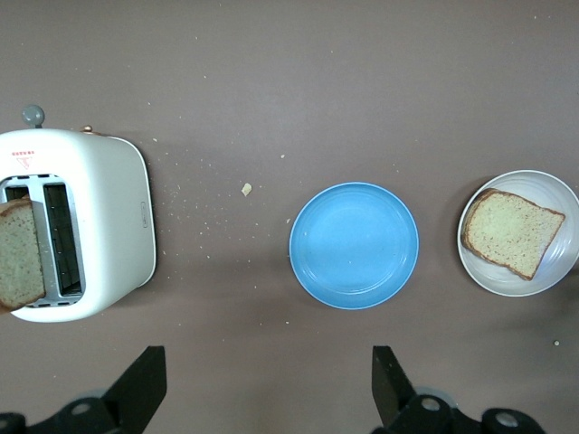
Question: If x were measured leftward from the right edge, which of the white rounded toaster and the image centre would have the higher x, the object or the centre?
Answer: the object

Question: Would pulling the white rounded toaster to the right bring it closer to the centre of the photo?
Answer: yes

